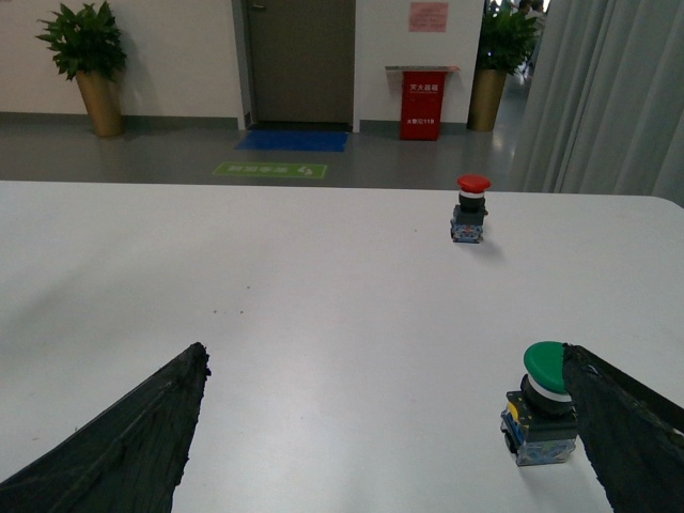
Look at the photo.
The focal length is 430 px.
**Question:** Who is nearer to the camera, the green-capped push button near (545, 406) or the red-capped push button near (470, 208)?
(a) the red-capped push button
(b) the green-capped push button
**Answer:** b

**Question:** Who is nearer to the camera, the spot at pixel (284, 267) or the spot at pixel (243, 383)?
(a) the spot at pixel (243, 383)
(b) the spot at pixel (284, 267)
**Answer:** a

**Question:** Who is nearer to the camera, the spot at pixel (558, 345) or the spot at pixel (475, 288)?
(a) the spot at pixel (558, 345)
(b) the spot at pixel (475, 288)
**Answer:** a

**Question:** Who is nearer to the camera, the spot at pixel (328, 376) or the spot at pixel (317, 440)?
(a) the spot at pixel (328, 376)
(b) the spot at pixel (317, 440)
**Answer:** b

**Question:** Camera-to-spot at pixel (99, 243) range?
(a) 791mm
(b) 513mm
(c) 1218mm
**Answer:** b

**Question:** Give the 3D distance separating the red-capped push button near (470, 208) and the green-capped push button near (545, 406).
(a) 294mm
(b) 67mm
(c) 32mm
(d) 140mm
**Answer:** a

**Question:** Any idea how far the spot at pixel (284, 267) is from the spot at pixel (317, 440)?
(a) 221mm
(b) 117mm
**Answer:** a

